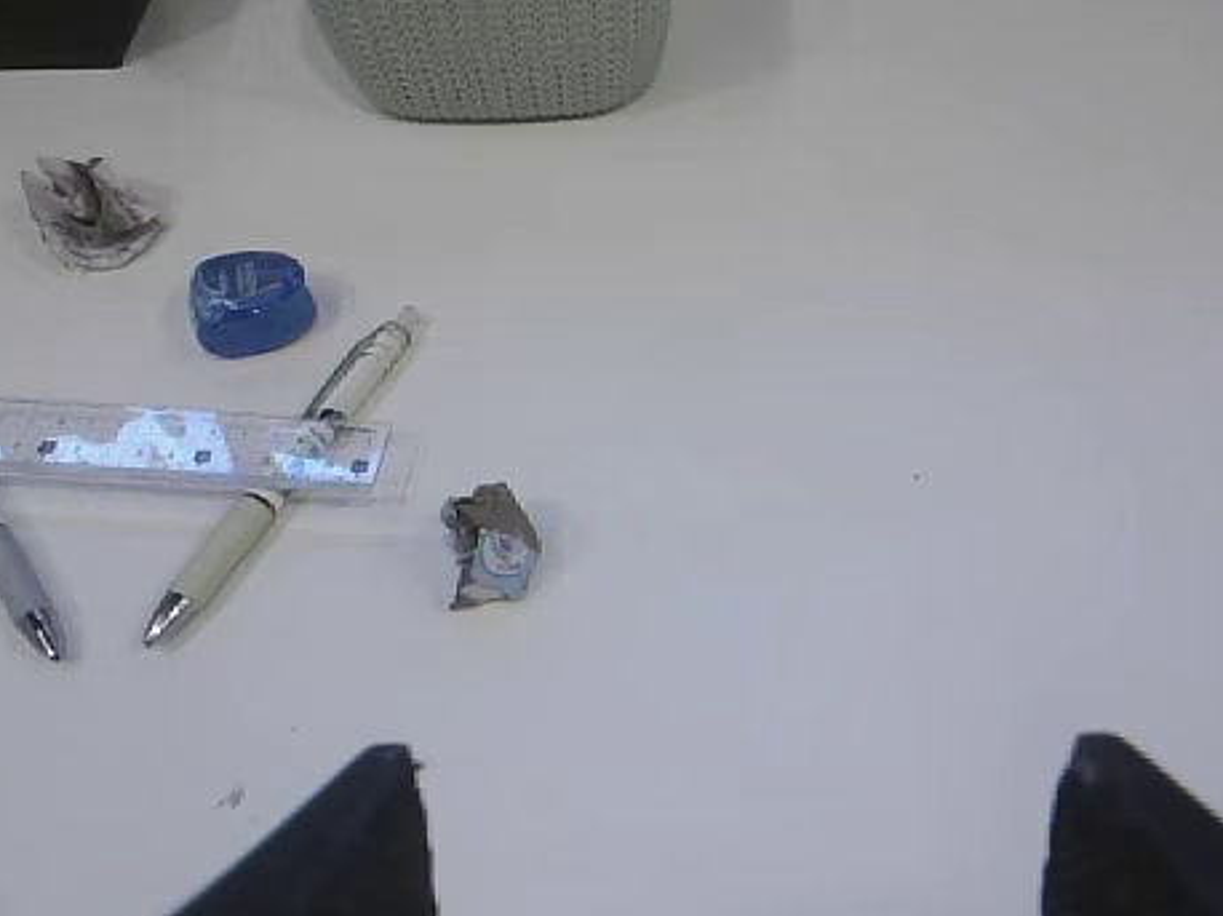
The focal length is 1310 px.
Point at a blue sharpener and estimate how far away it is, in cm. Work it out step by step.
Pixel: (249, 297)
Edge pixels: (194, 313), (307, 291)
Apparent size = sqrt((307 - 194)^2 + (313 - 291)^2) = 115 px
Physical size: about 3.8 cm
Depth = focal length * physical size / apparent size = 1310 * 3.8 / 115 = 43.3 cm
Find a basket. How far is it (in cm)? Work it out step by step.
Pixel: (463, 17)
Edge pixels: (316, 16), (668, 16)
Apparent size = 668 - 316 = 352 px
Physical size: about 13.5 cm
Depth = focal length * physical size / apparent size = 1310 * 13.5 / 352 = 50.2 cm
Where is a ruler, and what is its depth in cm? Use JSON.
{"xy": [185, 447], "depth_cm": 41.7}
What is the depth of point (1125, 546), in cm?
40.9
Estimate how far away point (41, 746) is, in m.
0.365
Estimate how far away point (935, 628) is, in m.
0.390
